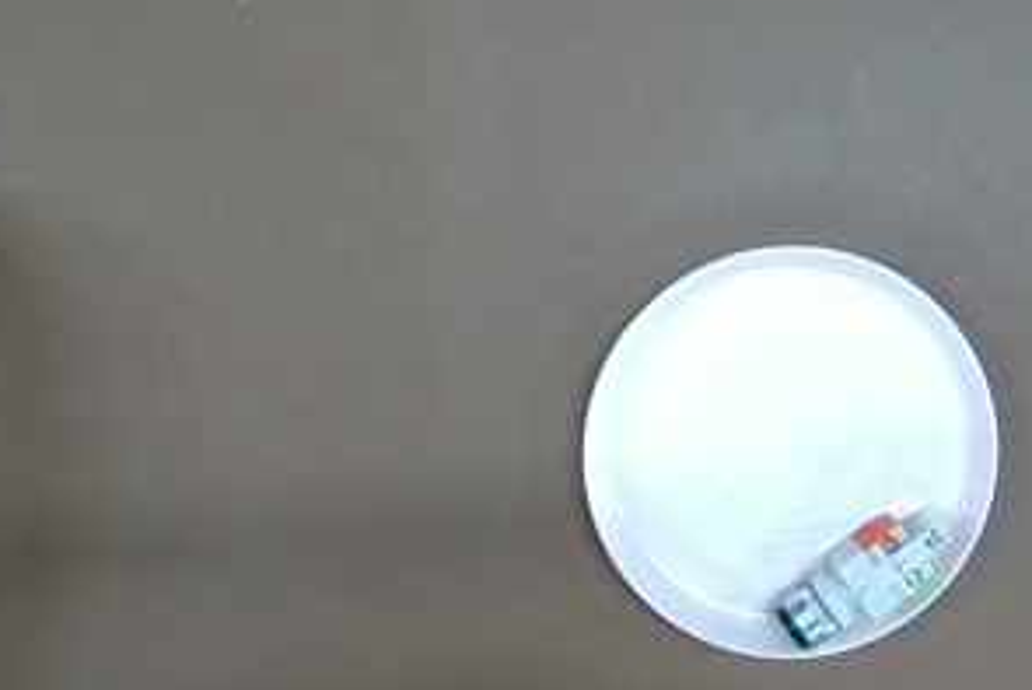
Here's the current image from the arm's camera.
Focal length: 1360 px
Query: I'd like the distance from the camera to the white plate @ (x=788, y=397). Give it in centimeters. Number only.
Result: 61.4
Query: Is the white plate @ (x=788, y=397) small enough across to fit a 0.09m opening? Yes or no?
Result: no
